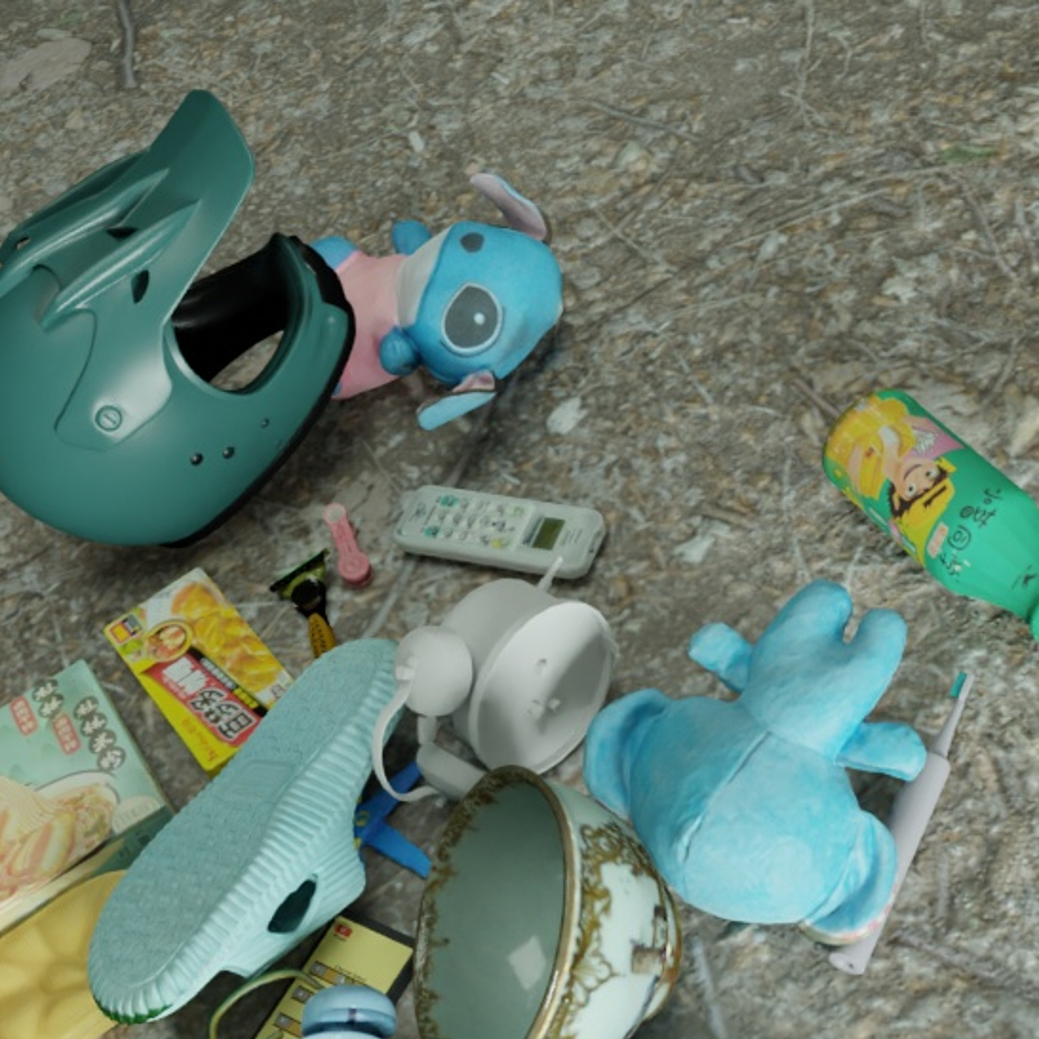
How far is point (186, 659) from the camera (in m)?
1.07
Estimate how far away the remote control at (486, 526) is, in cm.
109.5
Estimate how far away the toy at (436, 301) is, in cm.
118.1
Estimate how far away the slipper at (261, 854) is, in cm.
96.0
